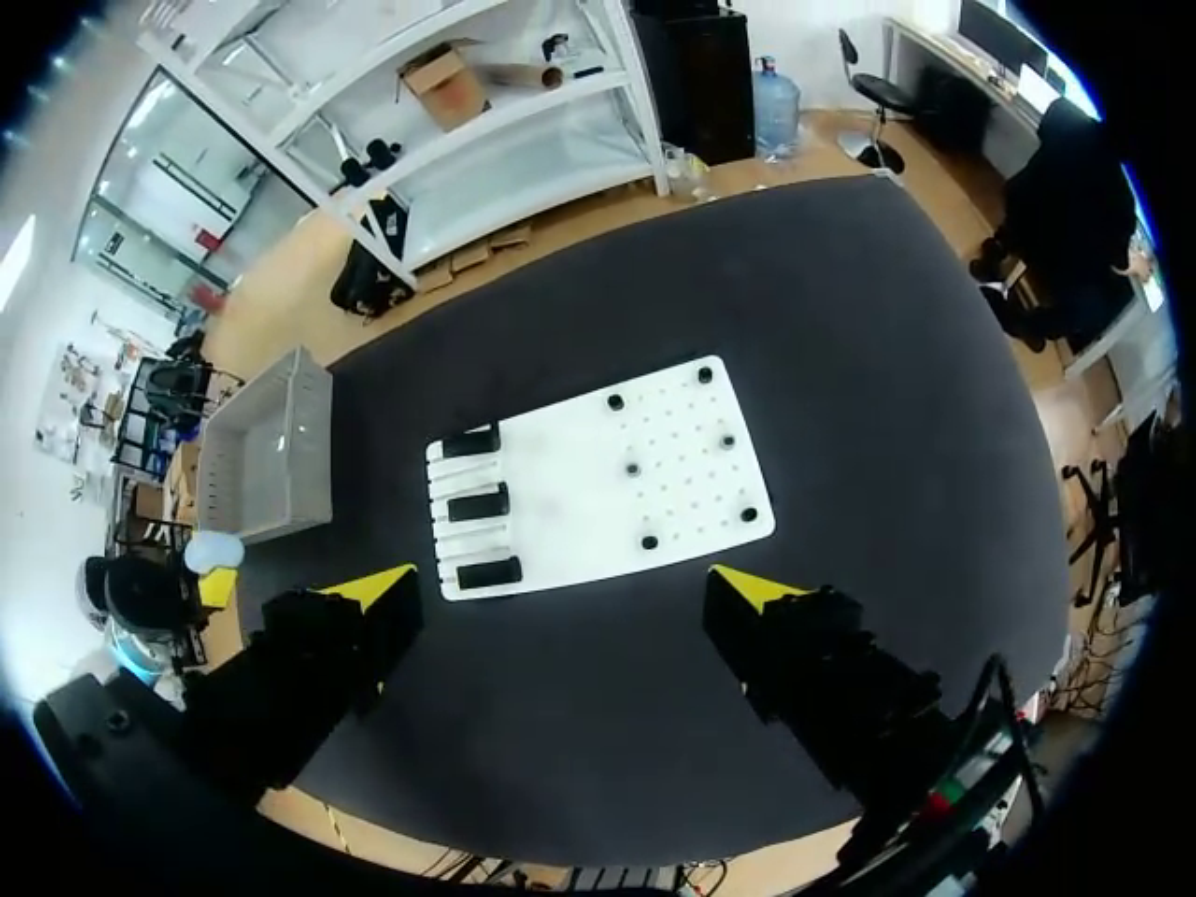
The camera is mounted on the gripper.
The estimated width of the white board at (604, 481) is 6.2 inches.
